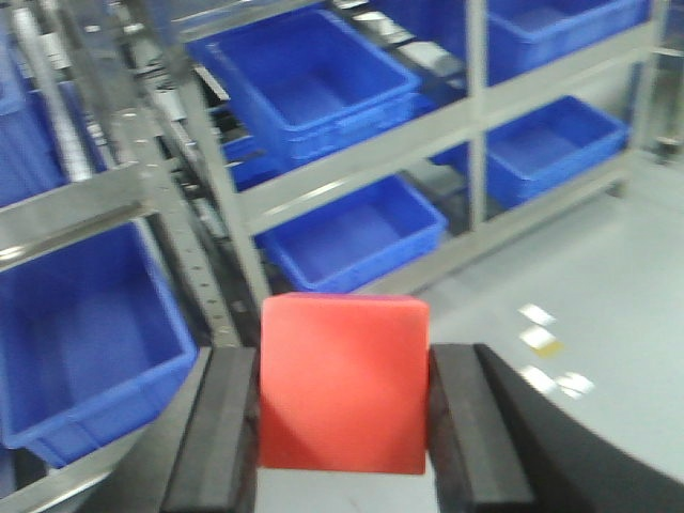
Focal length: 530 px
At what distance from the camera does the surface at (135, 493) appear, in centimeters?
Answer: About 7.4cm from the camera.
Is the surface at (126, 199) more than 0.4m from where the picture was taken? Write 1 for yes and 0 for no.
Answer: 1
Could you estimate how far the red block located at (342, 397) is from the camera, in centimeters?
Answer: That's 11.0cm.
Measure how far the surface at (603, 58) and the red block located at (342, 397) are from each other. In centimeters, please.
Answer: Roughly 148.1cm in a straight line.
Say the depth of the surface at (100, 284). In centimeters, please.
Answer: 135.3cm.
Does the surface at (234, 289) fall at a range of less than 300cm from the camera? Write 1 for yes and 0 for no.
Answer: 1
